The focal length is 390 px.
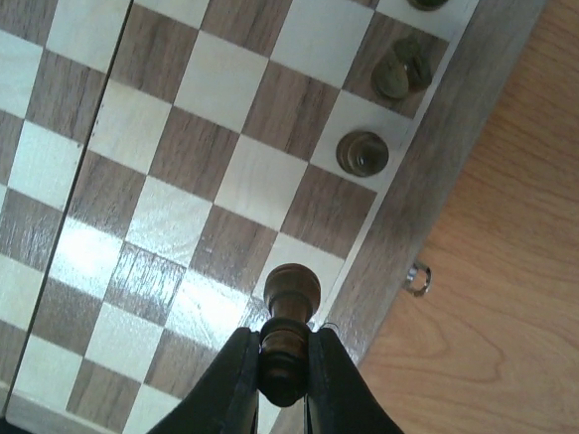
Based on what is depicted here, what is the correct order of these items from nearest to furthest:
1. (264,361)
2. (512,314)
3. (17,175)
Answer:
(264,361), (17,175), (512,314)

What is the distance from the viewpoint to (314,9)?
0.14m

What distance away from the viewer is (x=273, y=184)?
0.16m

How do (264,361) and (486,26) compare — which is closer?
(264,361)

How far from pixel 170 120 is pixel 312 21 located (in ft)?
0.22

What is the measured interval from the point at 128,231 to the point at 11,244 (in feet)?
0.18

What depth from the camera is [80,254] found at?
0.17 metres

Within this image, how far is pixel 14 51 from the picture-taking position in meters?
0.15

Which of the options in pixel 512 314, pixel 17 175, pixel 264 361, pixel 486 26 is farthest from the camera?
pixel 512 314

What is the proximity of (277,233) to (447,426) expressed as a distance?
13.6 centimetres

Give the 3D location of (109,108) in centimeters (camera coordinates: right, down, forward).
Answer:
(-7.3, -4.4, 15.5)

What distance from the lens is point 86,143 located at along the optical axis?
0.521 feet

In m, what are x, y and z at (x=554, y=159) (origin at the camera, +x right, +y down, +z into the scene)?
(0.117, -0.025, 0.171)

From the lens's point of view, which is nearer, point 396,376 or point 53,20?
point 53,20

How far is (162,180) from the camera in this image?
16.0 centimetres

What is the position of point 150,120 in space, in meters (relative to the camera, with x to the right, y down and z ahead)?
(-0.056, -0.039, 0.155)

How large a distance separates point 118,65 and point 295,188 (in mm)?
86

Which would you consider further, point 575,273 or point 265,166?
point 575,273

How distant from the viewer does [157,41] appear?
0.491 ft

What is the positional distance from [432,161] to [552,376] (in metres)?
0.13

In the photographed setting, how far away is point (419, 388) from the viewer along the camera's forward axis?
0.20 m

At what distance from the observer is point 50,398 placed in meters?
0.18

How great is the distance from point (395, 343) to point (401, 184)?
3.32 inches
